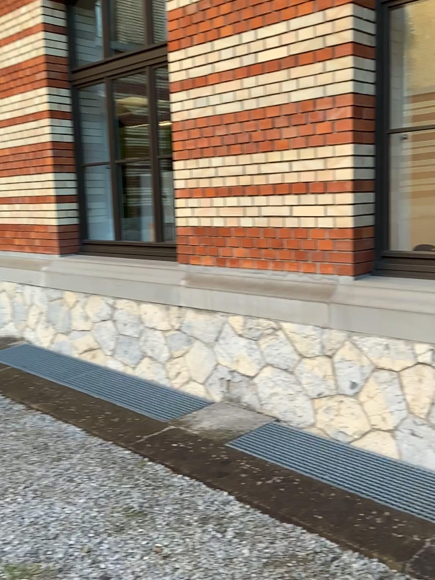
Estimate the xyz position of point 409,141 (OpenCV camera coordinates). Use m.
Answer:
(1.28, -0.98, 4.10)

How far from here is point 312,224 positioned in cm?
387

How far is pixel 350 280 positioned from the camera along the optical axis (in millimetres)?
3662

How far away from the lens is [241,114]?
414 centimetres

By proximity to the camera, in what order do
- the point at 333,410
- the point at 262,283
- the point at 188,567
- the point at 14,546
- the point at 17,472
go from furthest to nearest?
the point at 262,283 → the point at 333,410 → the point at 17,472 → the point at 14,546 → the point at 188,567

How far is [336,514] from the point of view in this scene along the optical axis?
2.91m

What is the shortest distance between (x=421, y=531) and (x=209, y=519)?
3.10 feet

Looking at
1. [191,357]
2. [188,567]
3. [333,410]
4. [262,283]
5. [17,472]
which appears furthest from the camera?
[191,357]

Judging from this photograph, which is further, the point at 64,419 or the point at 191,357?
the point at 191,357

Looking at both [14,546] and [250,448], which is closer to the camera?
[14,546]

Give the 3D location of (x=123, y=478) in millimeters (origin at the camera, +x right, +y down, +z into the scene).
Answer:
(-501, 1004, 3384)

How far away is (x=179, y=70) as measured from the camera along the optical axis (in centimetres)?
450

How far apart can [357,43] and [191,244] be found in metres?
1.84

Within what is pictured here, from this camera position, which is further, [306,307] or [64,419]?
[64,419]

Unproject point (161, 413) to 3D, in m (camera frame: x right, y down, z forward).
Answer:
(-0.38, 0.84, 4.29)

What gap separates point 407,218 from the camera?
13.6 feet

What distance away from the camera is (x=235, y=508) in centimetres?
304

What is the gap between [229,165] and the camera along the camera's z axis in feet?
14.0

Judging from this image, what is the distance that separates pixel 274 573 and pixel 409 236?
2434 mm

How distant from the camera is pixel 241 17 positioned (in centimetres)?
402

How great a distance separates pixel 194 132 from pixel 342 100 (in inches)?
49.0

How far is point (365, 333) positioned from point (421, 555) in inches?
50.8

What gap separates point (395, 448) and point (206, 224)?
6.56ft
